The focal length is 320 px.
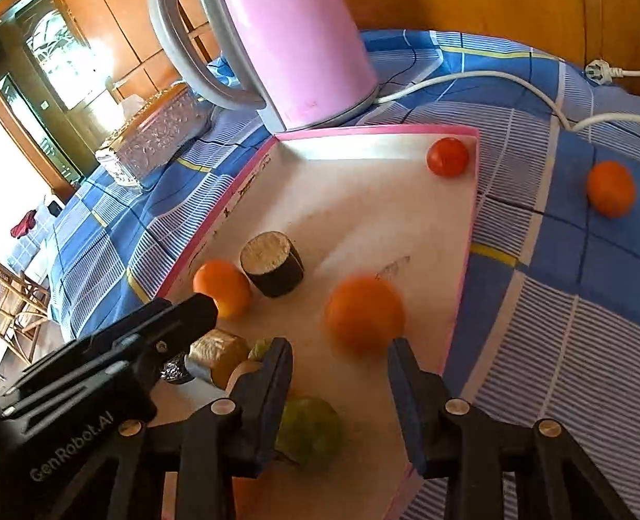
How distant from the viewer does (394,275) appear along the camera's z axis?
18.3 centimetres

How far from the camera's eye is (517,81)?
0.27 meters

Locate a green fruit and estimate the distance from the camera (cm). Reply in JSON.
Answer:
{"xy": [309, 433], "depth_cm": 12.0}

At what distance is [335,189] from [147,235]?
0.693 ft

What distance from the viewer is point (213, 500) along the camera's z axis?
0.155 feet

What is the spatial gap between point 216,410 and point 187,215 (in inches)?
11.43

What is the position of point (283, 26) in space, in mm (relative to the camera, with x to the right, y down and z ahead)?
(-36, -211, 232)

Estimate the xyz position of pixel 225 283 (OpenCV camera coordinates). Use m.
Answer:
(-0.058, 0.015, 0.191)

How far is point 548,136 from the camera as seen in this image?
19.4 centimetres

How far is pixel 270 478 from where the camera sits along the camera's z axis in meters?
0.13

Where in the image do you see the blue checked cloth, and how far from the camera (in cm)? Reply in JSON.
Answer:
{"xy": [579, 340], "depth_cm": 12.3}

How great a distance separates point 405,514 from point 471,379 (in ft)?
0.24

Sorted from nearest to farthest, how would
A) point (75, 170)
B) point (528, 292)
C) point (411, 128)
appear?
1. point (528, 292)
2. point (411, 128)
3. point (75, 170)

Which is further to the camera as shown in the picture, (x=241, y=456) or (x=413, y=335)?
(x=413, y=335)

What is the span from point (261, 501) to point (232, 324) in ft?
0.37

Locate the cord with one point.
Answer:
(554, 105)

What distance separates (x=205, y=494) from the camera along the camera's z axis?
0.05m

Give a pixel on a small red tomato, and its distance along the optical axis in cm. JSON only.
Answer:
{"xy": [447, 156], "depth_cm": 20.1}

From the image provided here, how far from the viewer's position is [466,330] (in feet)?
0.49

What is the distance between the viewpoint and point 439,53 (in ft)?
1.11

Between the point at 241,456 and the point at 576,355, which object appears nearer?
the point at 241,456
